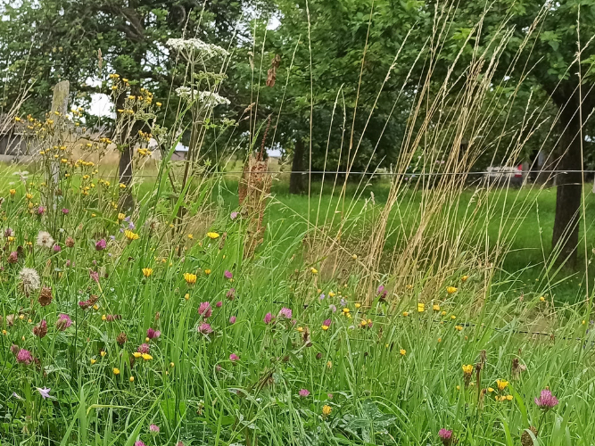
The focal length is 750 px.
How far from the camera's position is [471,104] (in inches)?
124

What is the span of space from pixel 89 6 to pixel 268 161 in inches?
441

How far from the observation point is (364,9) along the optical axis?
6.42m

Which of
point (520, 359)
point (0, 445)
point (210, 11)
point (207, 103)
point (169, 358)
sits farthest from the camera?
point (210, 11)

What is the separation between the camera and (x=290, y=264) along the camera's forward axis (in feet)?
9.16

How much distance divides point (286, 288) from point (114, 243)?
0.56m

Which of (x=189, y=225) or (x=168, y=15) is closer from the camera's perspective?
(x=189, y=225)

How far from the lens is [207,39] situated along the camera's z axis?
12.2 metres

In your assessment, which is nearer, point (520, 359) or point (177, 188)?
point (520, 359)

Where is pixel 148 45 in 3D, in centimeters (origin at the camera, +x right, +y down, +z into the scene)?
(-266, -318, 1322)

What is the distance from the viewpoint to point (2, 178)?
3.72m

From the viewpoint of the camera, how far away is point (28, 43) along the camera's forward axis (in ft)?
42.5

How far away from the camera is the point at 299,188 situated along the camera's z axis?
59.3ft

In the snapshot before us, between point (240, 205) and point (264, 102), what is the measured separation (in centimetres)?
1014

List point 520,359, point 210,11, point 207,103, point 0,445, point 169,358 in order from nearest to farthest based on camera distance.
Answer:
point 0,445, point 169,358, point 520,359, point 207,103, point 210,11

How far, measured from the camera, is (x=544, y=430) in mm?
1716

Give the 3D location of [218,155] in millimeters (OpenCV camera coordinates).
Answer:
(-389, -330, 3668)

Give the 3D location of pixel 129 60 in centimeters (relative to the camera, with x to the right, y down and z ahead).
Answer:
(-277, -271, 1220)

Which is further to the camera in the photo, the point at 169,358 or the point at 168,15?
the point at 168,15

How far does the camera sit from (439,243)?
292 cm

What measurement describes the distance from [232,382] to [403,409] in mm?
382

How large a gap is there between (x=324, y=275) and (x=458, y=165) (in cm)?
72

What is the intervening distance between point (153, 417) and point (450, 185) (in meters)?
1.84
